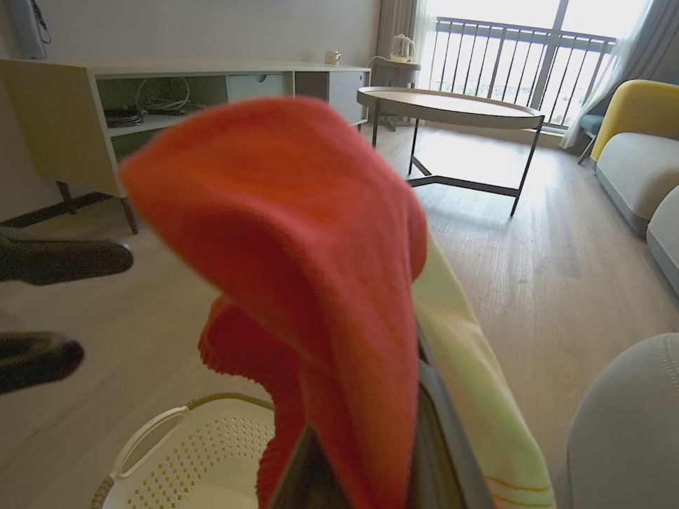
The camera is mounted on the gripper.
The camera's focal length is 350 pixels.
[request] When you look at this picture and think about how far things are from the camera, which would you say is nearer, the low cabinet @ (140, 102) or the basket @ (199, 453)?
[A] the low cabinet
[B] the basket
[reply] B
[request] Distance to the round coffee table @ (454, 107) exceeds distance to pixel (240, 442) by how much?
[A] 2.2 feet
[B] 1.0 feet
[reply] A
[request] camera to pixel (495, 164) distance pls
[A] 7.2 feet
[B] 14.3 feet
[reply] A
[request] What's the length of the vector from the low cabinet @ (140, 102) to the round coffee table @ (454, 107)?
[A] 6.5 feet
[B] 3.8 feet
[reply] B
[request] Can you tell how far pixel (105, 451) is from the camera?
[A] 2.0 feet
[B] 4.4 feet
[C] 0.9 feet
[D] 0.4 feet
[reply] A
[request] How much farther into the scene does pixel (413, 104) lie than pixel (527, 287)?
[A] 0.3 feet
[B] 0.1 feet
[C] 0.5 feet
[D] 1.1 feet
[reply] C
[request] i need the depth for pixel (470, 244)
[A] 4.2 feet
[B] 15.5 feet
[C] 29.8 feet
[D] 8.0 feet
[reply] A
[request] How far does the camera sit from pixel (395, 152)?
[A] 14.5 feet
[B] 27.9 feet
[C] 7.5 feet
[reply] C
